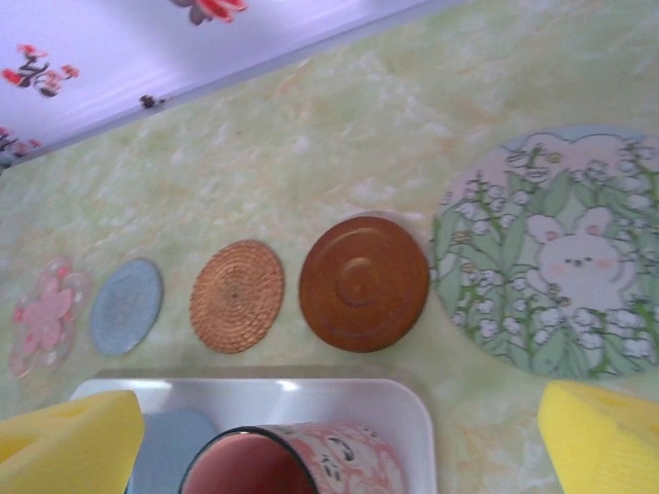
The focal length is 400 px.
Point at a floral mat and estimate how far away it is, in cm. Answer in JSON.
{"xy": [551, 250], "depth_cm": 27.2}
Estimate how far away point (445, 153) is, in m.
0.334
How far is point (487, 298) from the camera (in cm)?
28.0
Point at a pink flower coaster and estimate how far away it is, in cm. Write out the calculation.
Location: (47, 317)
Edges: (29, 373), (65, 258)
Apparent size = √((65 - 29)² + (373 - 258)²) = 121 px
Real size ≈ 14.7 cm
Distance = focal length · real size / apparent size = 400 · 14.7 / 121 = 48.6 cm
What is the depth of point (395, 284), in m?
0.306
